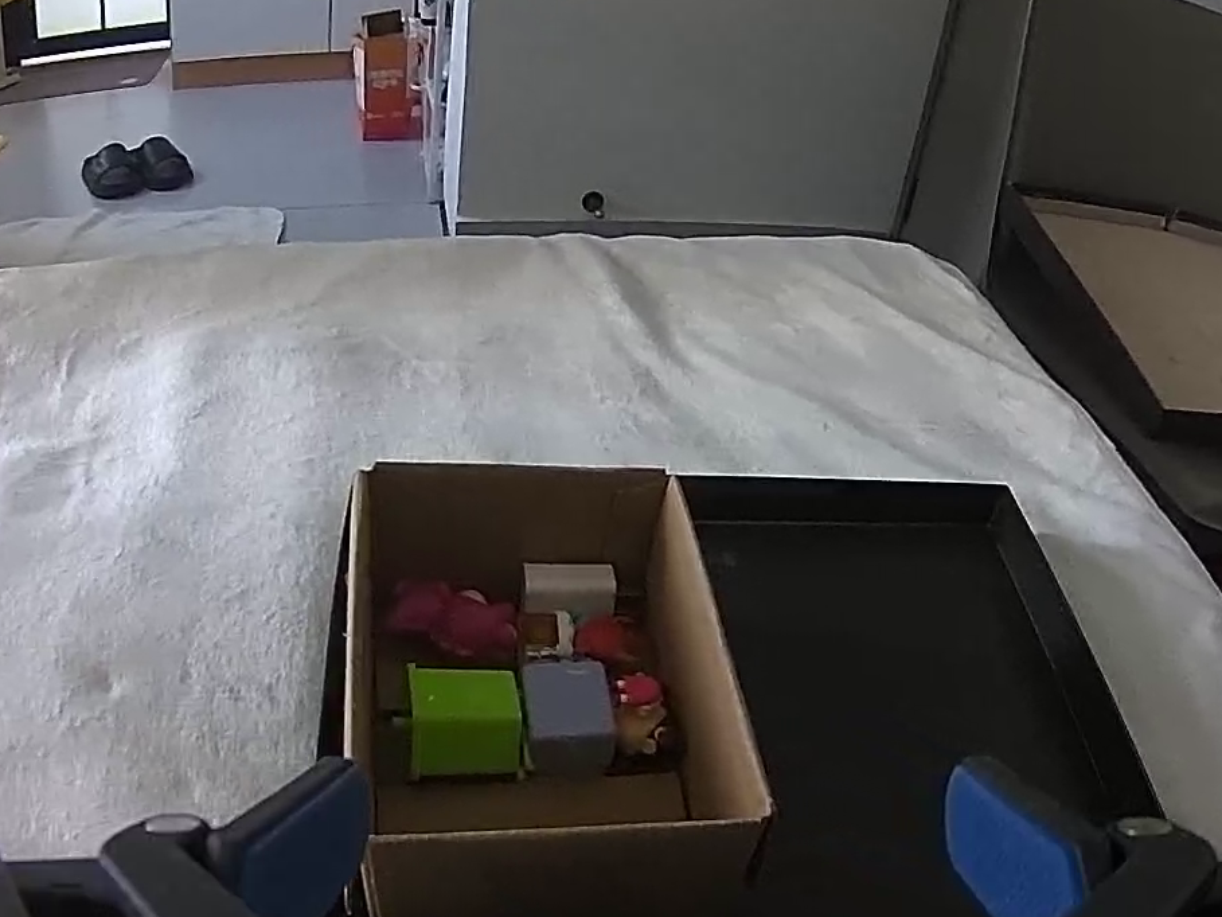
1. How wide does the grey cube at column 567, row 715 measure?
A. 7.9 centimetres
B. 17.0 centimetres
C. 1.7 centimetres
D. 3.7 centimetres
D.
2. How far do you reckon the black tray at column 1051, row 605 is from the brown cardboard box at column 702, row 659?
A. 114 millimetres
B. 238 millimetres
B.
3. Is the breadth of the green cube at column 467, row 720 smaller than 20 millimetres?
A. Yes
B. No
B.
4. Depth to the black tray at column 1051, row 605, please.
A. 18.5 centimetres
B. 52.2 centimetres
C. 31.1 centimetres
B.
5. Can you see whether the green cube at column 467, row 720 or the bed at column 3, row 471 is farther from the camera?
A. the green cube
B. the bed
B.
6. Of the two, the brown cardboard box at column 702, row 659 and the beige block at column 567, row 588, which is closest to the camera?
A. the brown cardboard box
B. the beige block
A.
